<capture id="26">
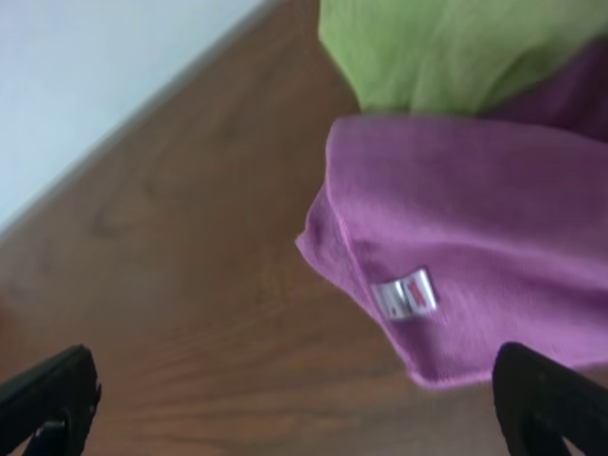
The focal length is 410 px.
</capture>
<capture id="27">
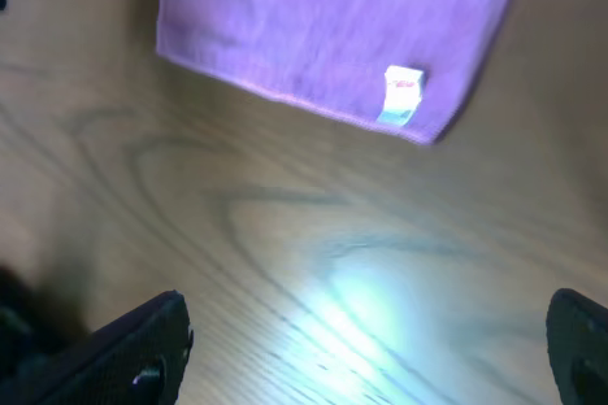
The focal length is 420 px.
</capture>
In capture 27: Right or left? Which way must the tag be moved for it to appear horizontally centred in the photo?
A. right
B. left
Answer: B
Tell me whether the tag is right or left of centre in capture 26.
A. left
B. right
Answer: B
